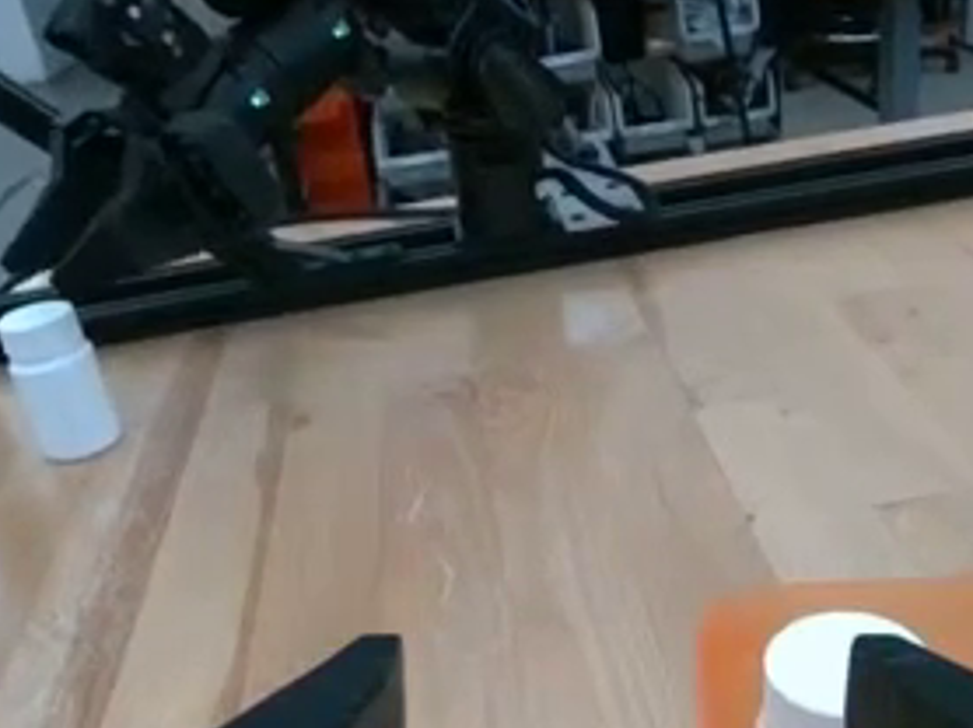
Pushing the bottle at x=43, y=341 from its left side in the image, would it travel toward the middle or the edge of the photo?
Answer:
the middle
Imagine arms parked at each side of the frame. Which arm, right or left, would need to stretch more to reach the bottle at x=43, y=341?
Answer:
right
